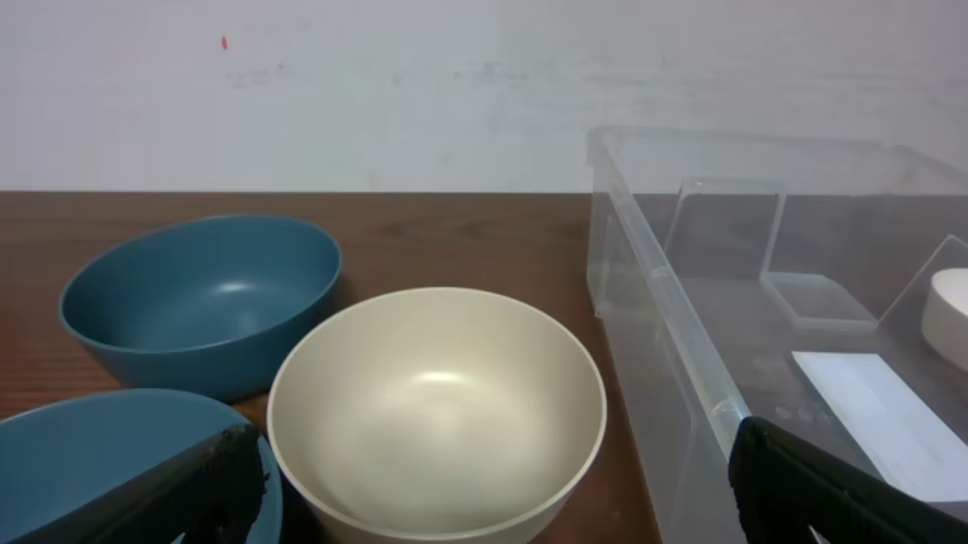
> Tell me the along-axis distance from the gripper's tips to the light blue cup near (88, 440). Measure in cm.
10.4 cm
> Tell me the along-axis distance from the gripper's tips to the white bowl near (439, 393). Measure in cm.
18.9 cm
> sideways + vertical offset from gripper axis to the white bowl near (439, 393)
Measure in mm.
left 32 mm, down 145 mm
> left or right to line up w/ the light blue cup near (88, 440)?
left
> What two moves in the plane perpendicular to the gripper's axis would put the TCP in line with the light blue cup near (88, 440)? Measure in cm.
left 19.3 cm, down 10.4 cm
